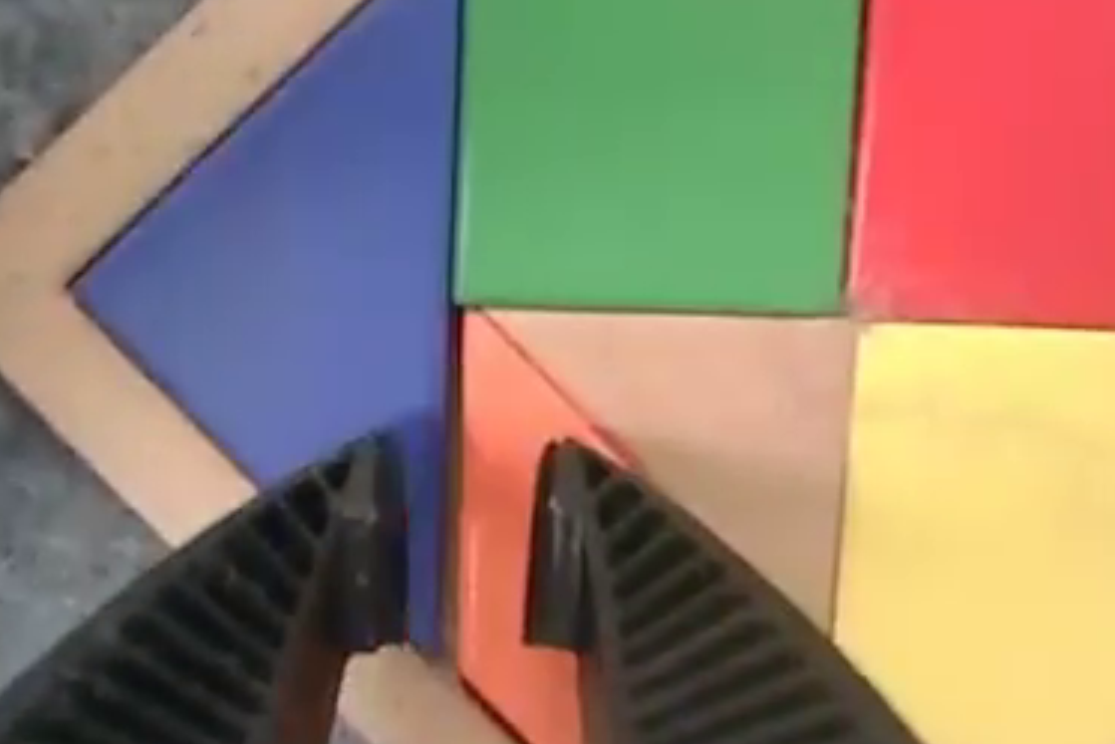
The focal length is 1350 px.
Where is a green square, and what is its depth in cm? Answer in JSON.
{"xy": [662, 103], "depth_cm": 12.4}
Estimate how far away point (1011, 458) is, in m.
0.128
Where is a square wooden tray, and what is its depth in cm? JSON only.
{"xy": [216, 61], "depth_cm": 12.3}
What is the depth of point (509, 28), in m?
0.123
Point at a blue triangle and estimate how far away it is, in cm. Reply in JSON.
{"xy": [318, 273], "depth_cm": 12.7}
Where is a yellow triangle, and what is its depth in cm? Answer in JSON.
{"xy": [1110, 509], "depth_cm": 12.9}
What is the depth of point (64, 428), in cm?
12.6
